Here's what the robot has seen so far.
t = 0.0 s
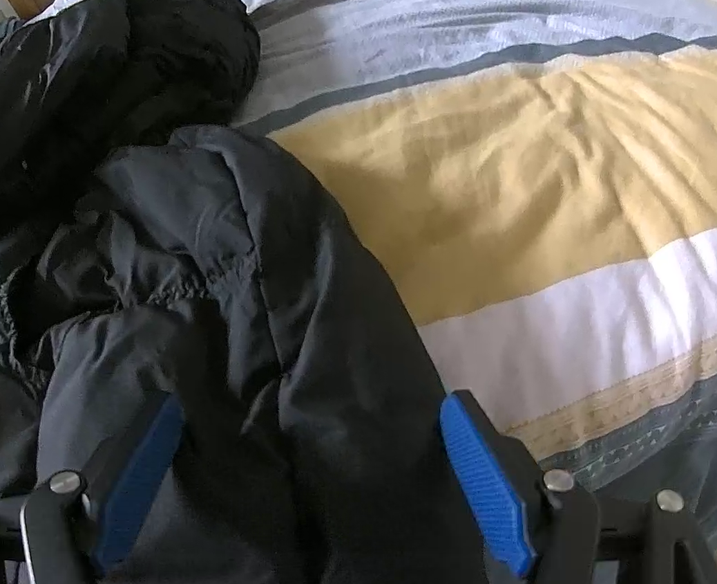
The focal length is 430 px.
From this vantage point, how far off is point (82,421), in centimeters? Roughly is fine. 11
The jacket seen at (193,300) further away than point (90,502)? yes
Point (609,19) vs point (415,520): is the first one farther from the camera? yes
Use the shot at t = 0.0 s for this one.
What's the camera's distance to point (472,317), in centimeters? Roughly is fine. 18
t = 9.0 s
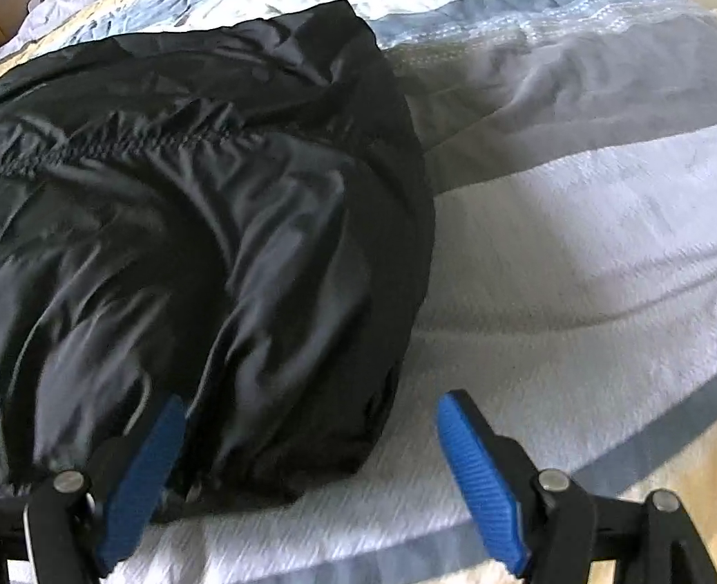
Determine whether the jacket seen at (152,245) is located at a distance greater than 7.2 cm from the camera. yes
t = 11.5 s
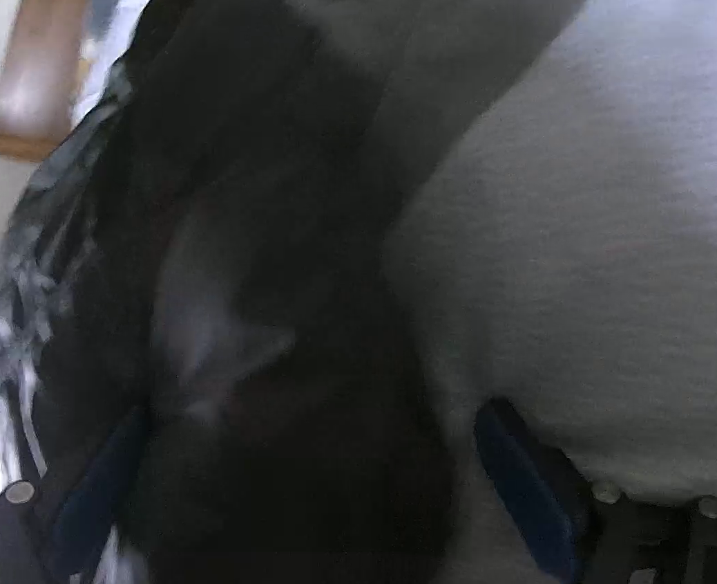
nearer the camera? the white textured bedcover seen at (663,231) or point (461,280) white textured bedcover seen at (663,231)
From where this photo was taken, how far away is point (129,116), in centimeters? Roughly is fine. 12
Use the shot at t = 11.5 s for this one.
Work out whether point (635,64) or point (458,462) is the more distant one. point (458,462)
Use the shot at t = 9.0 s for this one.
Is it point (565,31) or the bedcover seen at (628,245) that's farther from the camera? point (565,31)
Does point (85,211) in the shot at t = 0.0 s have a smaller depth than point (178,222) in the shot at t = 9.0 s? no
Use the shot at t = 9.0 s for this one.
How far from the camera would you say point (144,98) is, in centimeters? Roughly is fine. 19
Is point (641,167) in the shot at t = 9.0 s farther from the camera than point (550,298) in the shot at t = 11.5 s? yes
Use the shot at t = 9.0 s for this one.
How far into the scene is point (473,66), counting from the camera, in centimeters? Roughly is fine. 31
